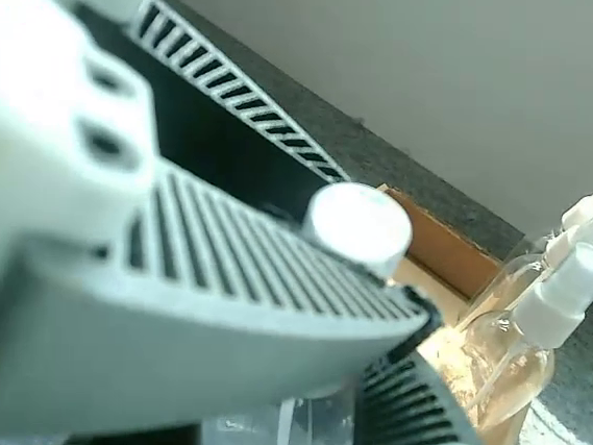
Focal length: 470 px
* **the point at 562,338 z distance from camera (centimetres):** 19.8
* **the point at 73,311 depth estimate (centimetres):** 4.4
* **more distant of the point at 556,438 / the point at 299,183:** point at 556,438
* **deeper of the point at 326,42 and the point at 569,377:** point at 326,42
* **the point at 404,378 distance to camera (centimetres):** 9.4
